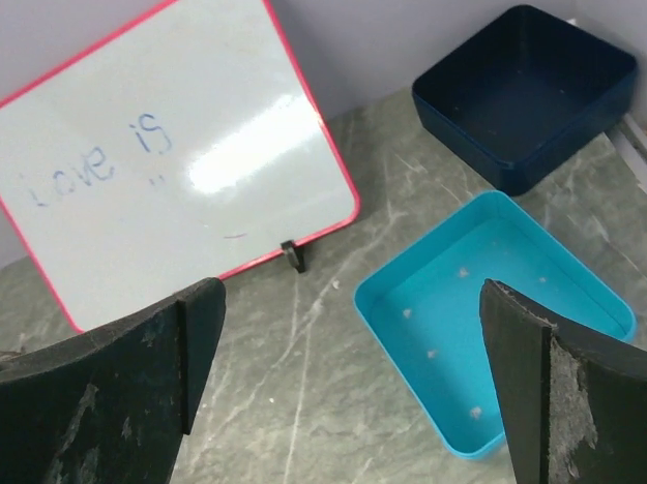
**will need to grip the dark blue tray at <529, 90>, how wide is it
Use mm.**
201mm.

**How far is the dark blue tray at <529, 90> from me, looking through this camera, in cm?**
55.6cm.

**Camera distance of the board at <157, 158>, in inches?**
20.3in.

